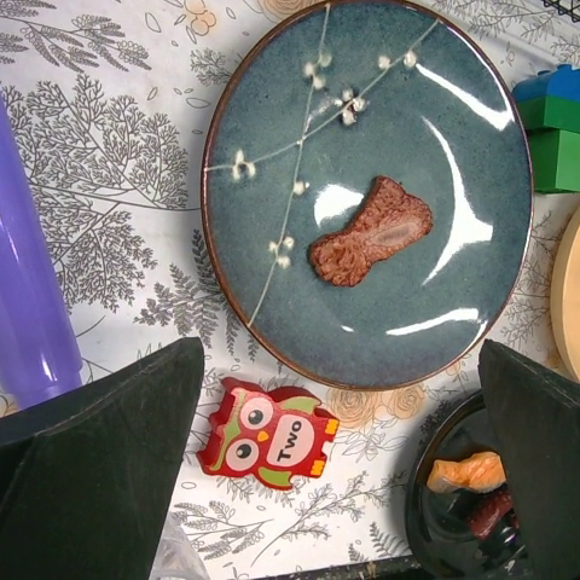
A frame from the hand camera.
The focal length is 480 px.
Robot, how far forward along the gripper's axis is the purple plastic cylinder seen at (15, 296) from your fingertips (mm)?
34 millimeters ahead.

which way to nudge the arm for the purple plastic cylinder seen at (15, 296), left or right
Left, no doubt.

